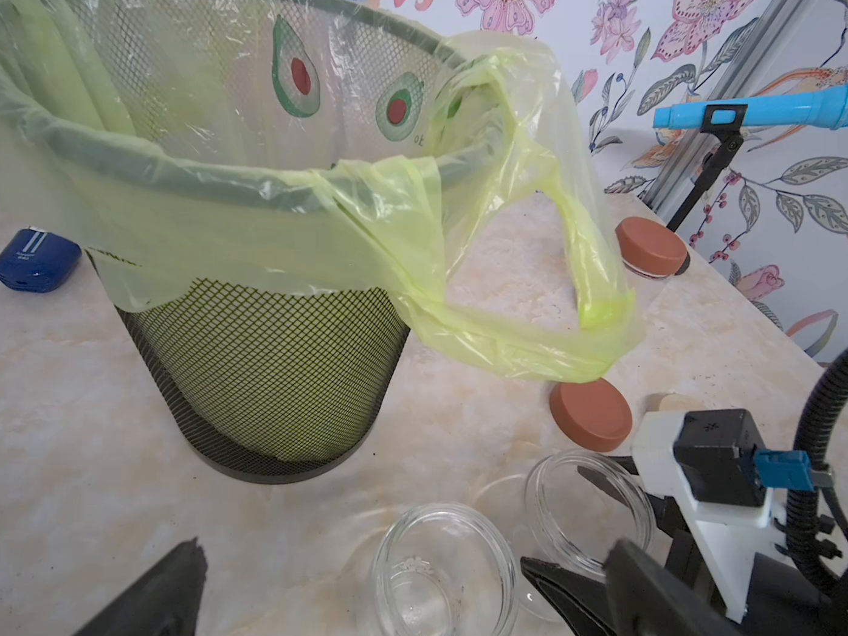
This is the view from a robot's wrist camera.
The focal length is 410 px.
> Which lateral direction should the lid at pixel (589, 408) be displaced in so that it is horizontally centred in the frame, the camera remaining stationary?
left
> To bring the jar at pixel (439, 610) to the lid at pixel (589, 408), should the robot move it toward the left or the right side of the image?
right
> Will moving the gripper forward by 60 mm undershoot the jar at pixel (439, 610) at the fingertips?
yep
